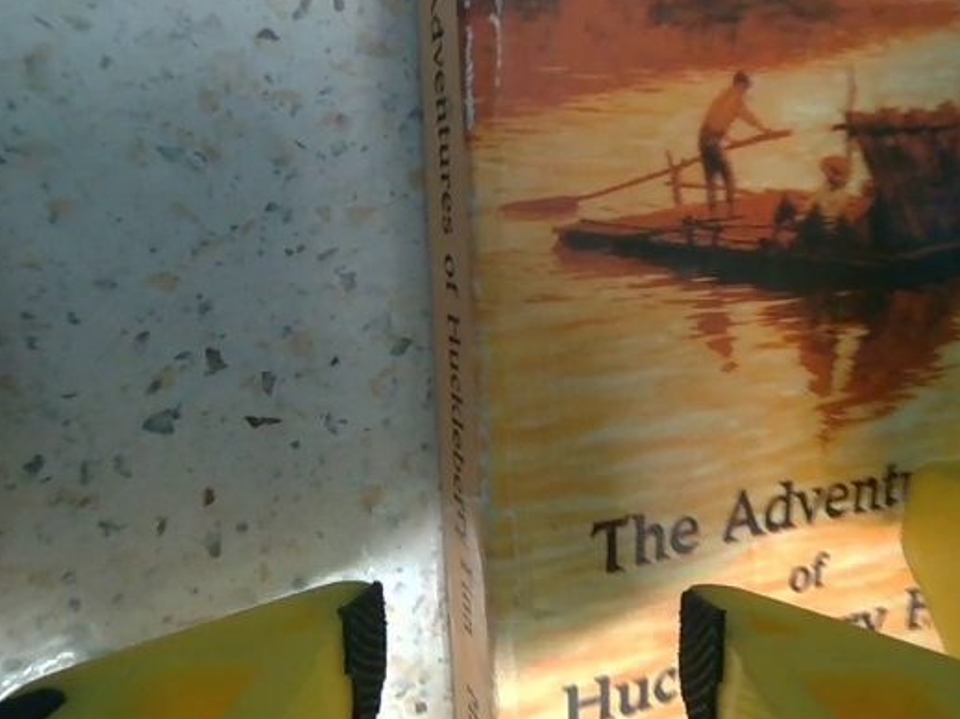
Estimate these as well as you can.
<question>Tell me the along-axis distance from the gripper's tips to the tan book located at (768,172). Give it in inches. No need to be exact.</question>
<answer>1 inch</answer>
<question>Camera frame question: should the TCP go up or down to point at the tan book located at (768,172)?
A) up B) down</question>
<answer>A</answer>
<question>Left or right: where is the tan book located at (768,172) relative to the jaws?
A) left B) right</question>
<answer>B</answer>
